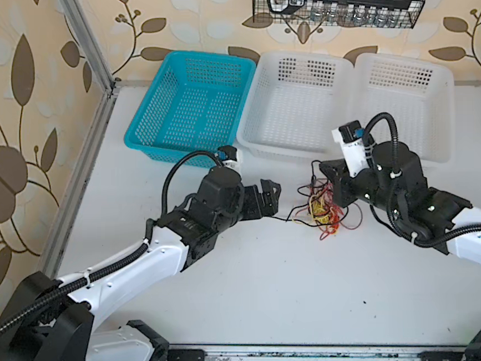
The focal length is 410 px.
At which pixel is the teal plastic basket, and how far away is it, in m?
(196, 104), 1.176 m
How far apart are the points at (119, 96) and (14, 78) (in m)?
0.374
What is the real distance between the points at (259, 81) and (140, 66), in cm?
36.4
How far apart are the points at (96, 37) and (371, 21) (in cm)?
75.3
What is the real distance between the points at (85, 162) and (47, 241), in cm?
22.4
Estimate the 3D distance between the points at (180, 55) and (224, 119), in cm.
22.2
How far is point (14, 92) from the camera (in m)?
0.844
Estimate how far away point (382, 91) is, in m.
1.190
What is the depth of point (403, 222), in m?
0.615
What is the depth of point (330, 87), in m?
1.189
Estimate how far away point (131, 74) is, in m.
1.220
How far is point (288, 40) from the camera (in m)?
1.138
